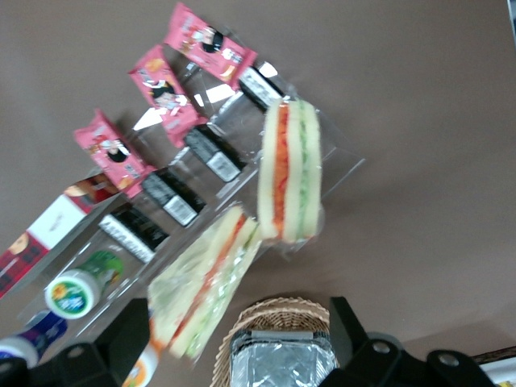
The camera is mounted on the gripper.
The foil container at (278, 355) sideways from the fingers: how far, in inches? right 1.4 in
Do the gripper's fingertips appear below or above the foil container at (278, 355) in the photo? above
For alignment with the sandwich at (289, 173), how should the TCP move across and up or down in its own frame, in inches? right 1.3 in, up 2.2 in
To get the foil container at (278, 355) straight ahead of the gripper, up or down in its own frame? down
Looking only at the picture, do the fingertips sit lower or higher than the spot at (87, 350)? higher
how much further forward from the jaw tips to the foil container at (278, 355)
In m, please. 0.308 m
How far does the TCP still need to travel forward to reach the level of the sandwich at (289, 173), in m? 0.122 m
